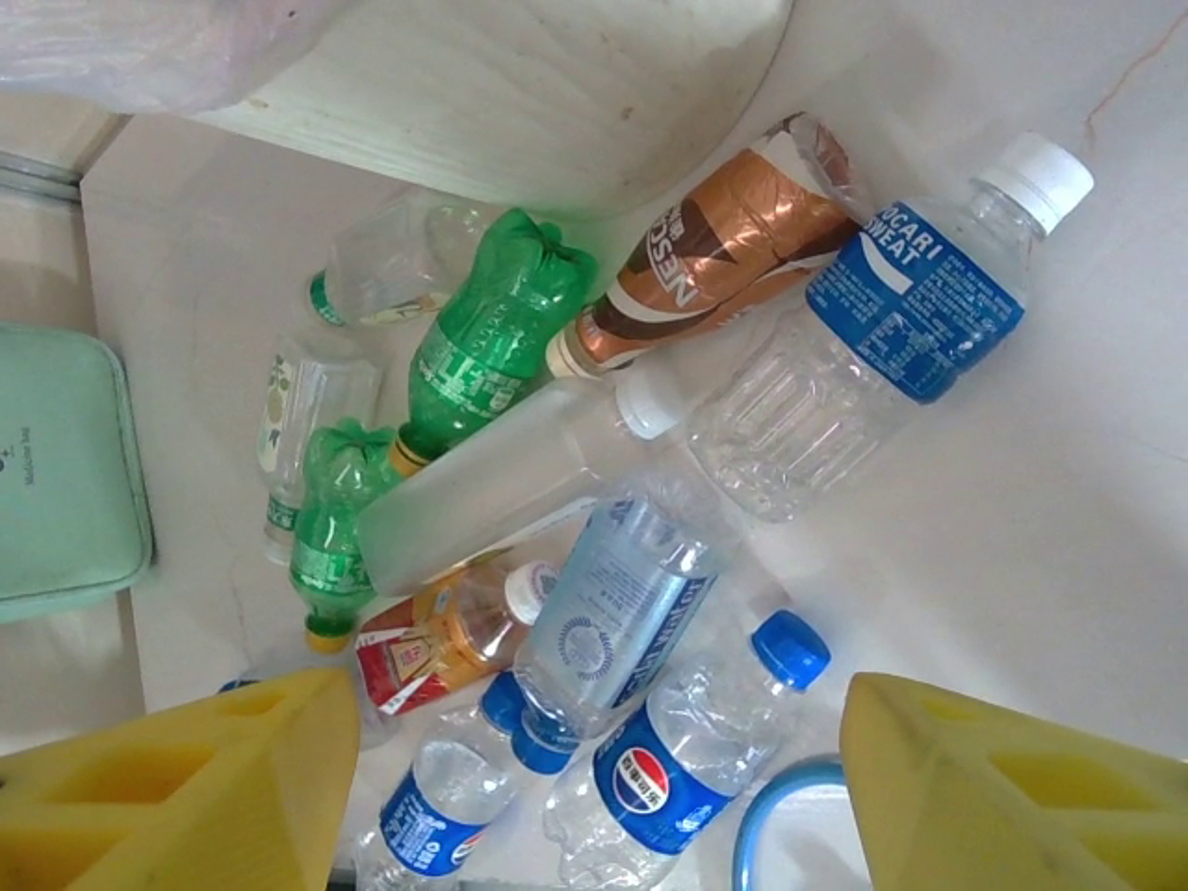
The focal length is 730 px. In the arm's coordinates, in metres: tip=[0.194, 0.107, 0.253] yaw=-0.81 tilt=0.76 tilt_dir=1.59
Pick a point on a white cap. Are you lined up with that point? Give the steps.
White cap: pixel (1038, 180)
Spot straight below the gripper: (944, 540)
Error right in the picture ≈ 0.037 m
Error up in the picture ≈ 0.124 m
Picture right, in the arm's axes = (cos(yaw), sin(yaw)) = (cos(-0.81), sin(-0.81)) = (0.689, -0.724)
Picture up, in the arm's axes = (-sin(yaw), cos(yaw)) = (0.724, 0.689)
Move = error right × picture right + error up × picture up = 0.037 × (0.689, -0.724) + 0.124 × (0.724, 0.689) = (0.115, 0.059) m
Target = tip + move = (0.194, 0.107) + (0.115, 0.059) = (0.309, 0.166) m
Length of the move = √(0.115² + 0.059²) = 0.129 m
Lined up (within 0.02 m)? 0.129 ≥ 0.02, so no
